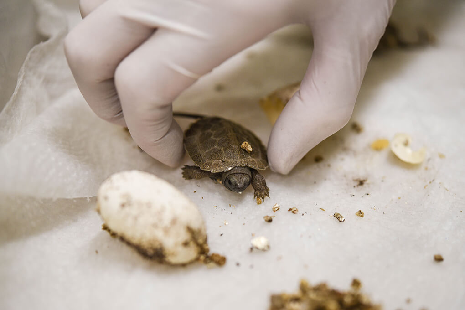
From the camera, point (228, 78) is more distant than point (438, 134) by 1.2 inches.
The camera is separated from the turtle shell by 6.4 inches.
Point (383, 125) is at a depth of 7.2 inches.
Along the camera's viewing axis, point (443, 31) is 8.2 inches out.
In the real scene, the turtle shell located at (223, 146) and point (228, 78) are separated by 2.3 inches, point to point.
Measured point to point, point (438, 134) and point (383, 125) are 0.9 inches apart.
